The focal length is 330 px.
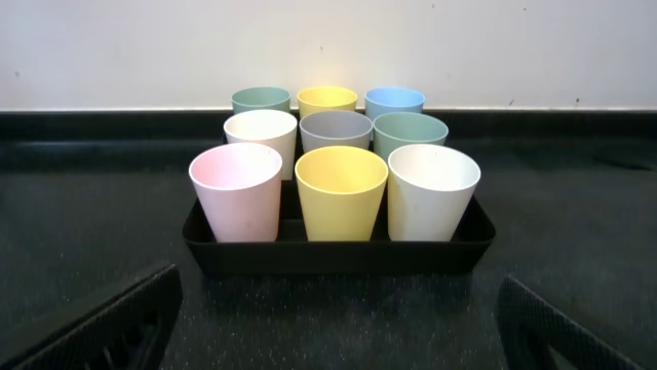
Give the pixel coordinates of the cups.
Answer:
(341, 190)

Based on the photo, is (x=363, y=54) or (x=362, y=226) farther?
(x=363, y=54)

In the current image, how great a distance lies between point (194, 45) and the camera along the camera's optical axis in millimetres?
444

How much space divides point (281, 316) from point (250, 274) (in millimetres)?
50

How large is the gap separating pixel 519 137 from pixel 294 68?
35.3 cm

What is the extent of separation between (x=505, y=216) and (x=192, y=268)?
326mm

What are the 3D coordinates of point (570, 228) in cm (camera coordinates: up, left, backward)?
(-4.5, -26.1, -34.5)

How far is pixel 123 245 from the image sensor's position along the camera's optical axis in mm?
322

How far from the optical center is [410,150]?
0.294 m

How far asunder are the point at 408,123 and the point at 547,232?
0.182m

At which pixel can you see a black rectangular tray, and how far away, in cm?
[339, 255], 27.2 cm

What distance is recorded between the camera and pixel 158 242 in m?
0.326

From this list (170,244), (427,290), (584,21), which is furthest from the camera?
(584,21)

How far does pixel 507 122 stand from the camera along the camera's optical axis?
0.491 metres

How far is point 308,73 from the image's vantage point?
0.462 meters

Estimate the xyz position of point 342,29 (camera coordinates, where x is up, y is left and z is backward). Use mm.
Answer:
(204, -28, -434)

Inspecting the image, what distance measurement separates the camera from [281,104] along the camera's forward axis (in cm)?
40.7

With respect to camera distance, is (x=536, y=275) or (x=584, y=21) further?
(x=584, y=21)

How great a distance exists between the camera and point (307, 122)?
0.361 m
